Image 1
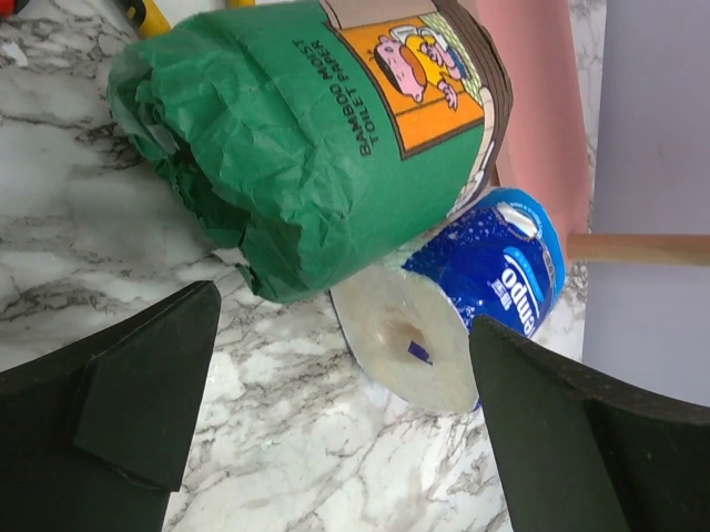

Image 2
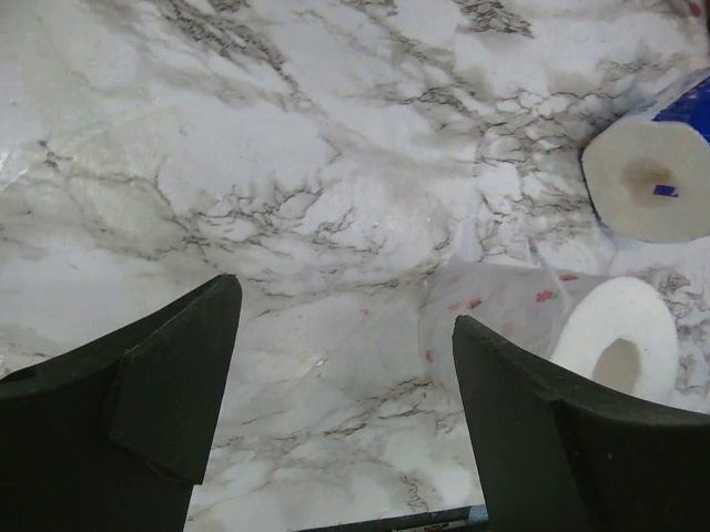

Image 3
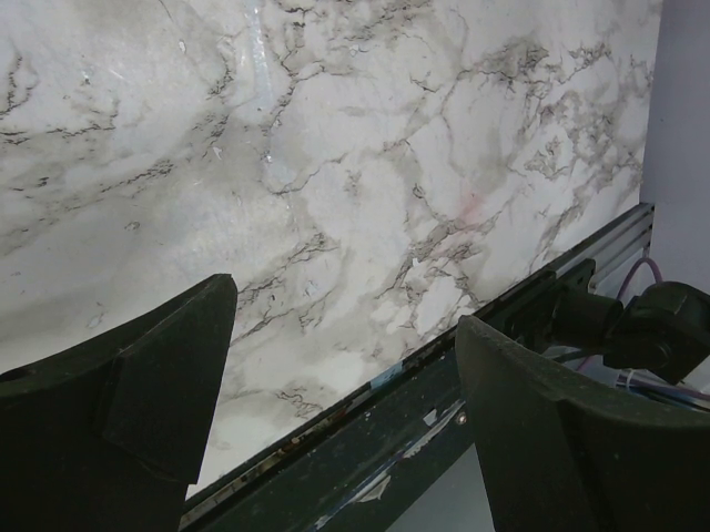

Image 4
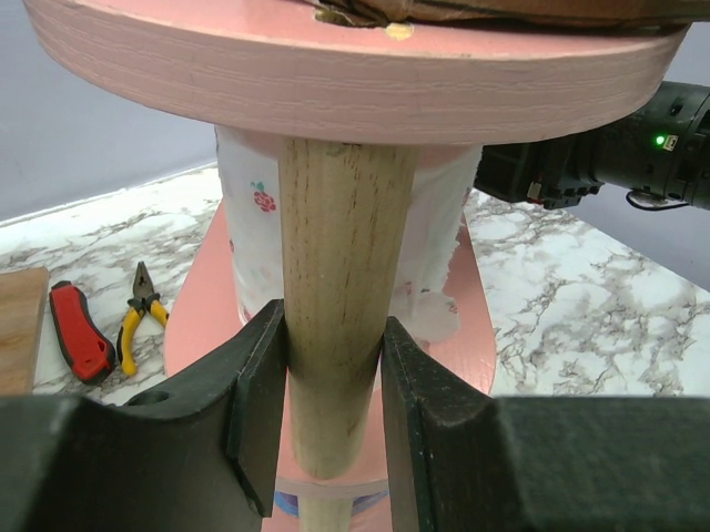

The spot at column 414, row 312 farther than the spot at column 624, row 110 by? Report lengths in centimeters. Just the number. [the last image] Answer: 7.6
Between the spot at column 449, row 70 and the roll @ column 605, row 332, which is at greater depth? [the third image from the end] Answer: spot at column 449, row 70
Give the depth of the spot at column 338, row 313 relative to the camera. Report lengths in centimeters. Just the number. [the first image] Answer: 27.6
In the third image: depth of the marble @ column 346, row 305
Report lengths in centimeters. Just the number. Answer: 28.3
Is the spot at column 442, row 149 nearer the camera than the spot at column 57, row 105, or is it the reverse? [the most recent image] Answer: spot at column 442, row 149
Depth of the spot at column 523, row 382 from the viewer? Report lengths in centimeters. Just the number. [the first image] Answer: 10.2
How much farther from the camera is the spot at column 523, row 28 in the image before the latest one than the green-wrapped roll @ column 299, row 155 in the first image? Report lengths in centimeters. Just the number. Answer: 22.7
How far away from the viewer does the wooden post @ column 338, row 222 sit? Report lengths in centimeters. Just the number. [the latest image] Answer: 9.8
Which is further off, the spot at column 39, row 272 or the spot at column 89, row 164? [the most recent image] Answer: spot at column 89, row 164
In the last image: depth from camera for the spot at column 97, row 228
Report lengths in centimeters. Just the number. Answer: 57.2
